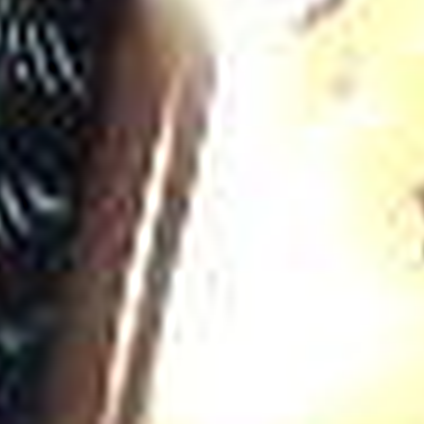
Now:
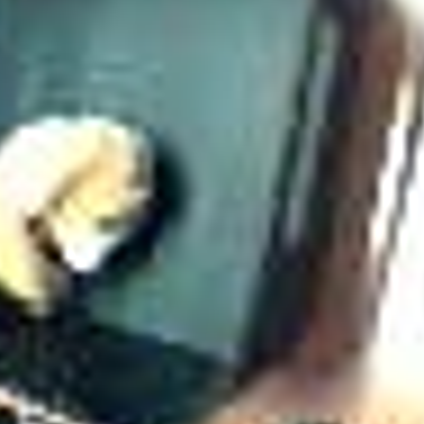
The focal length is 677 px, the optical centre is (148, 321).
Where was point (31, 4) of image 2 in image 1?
out of view
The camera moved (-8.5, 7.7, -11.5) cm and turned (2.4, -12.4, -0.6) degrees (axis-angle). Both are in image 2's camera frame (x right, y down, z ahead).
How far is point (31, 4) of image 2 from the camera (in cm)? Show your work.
In image 1: out of view, so can't triangulate
Depth ≈ 47.6 cm
